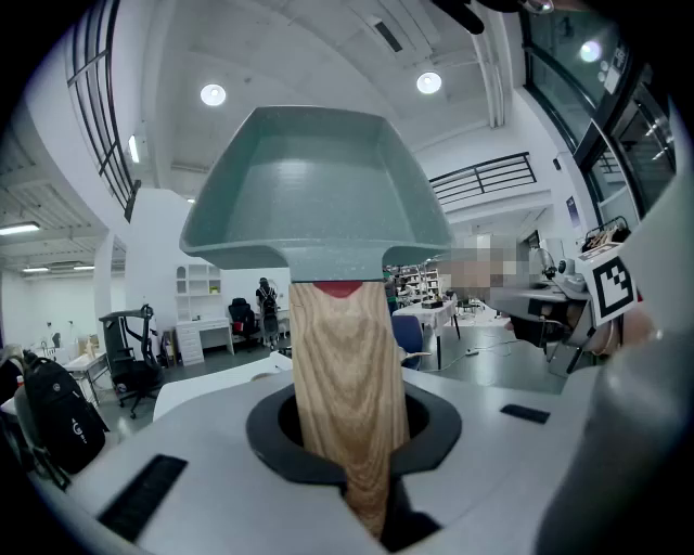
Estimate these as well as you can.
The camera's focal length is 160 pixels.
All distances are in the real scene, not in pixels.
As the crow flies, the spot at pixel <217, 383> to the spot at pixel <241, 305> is 3.3 metres.
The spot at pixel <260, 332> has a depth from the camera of 3.6 metres.
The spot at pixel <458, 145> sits 3.0 metres from the camera.
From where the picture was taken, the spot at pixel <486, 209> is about 2.7 metres away.
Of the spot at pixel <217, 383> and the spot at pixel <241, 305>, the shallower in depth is the spot at pixel <217, 383>.
